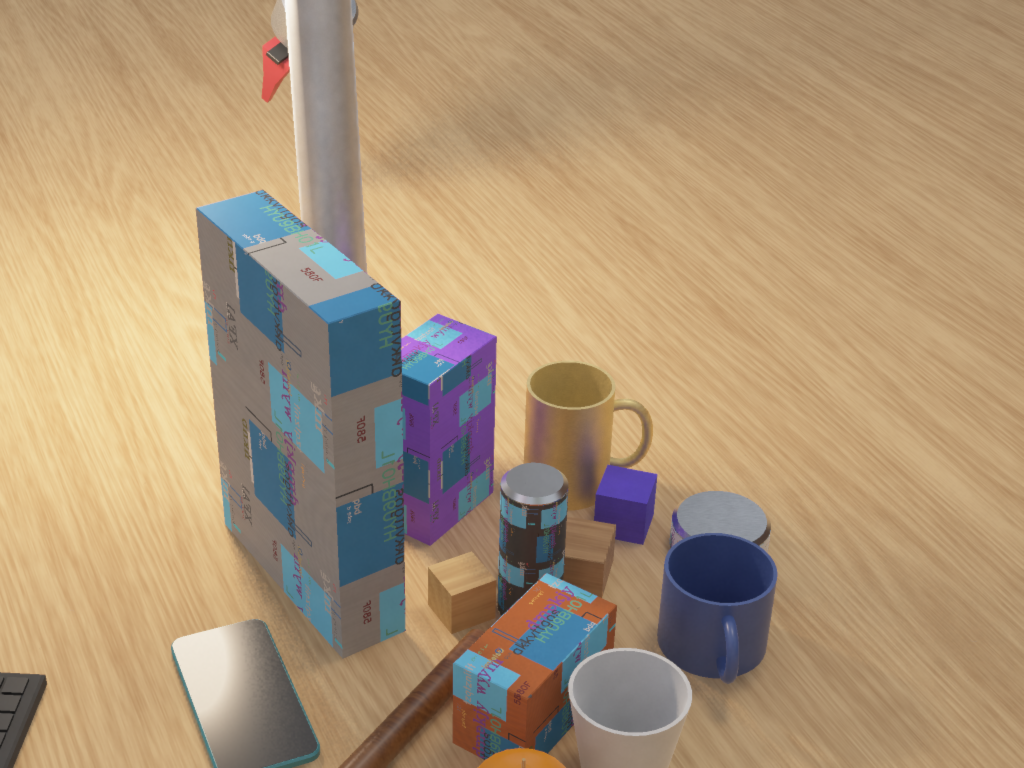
Query: What is the distance between the camera and the cube near (626, 502)?
Result: about 1.38 metres
Query: What depth would a depth sensor at the camera report for the mug near (577, 429)?
Result: about 1.39 metres
Query: Is the spot at (364, 548) more in the foreground than the spot at (108, 331)?
Result: yes
Query: Distance between the mug near (577, 429) and the cube near (626, 502) please
Result: about 0.08 metres
Query: Depth-wise, which is further back, the spot at (463, 327) or the box near (307, 416)?
Result: the spot at (463, 327)
Query: What is the distance between the camera and the spot at (858, 299)?
Result: about 1.77 metres
Query: Could you estimate how far the spot at (469, 600) is from the camera?
Result: about 1.29 metres
